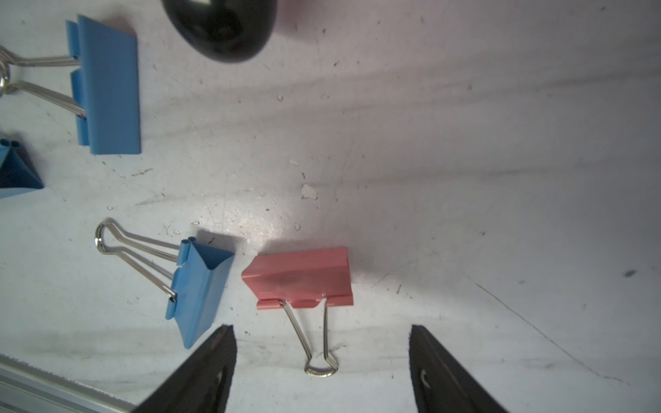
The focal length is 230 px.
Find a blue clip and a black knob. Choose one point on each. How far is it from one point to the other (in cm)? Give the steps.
Blue clip: at (203, 261), depth ~ 11.3 cm
Black knob: at (226, 28), depth ~ 6.4 cm
Gap across the image ~ 7.8 cm
Depth gap = 11.3 - 6.4 = 4.9 cm
Distance = sqrt(gap across the image**2 + depth gap**2) = sqrt(7.8**2 + 4.9**2) = 9.2 cm
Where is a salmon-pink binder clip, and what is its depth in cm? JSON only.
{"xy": [294, 278], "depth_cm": 10.9}
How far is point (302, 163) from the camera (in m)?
0.110
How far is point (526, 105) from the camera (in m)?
0.095
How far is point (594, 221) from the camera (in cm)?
10.3
